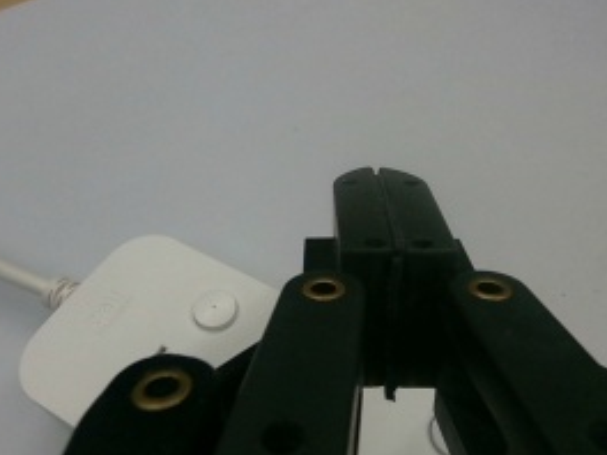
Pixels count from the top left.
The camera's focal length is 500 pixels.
Find the depth of the power strip at <134, 327>. (in cm) A rough figure will do.
Answer: 16 centimeters.
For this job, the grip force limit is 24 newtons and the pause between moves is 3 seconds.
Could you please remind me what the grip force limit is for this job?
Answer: 24 newtons.
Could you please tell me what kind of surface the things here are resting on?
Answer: A plain, pale grey surface.
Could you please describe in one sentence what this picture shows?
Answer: A black gripper with brass-coloured rings at its joints is held over a white, rounded device with a round button and a cable, on a plain pale surface.
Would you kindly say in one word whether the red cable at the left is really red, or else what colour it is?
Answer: White
The spot at pixel <221, 79> or the spot at pixel <375, 338>, farther from camera?
Answer: The spot at pixel <221, 79>.
